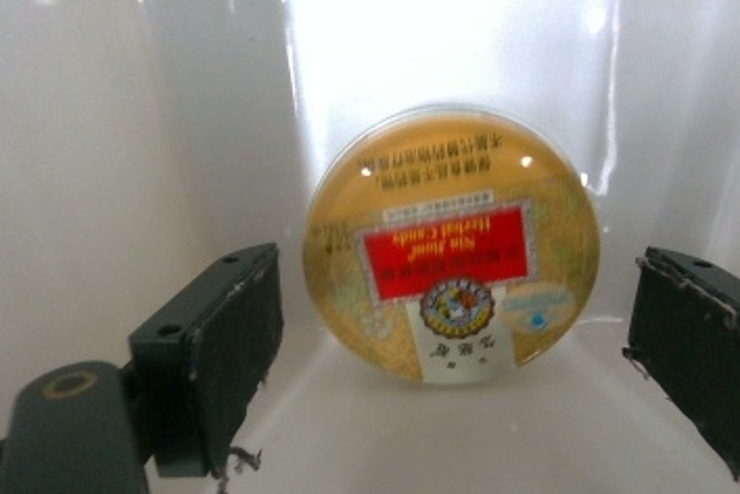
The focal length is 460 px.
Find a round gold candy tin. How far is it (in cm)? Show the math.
Location: (452, 235)
Opposite edges: (304, 245), (598, 245)
Span in the image = 598 - 304 = 294 px
Actual span ≈ 7.1 cm
Depth = focal length · actual span / span in the image = 460 · 7.1 / 294 = 11.1 cm
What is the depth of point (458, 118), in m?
0.102
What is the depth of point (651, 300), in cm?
9.1
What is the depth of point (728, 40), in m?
0.110
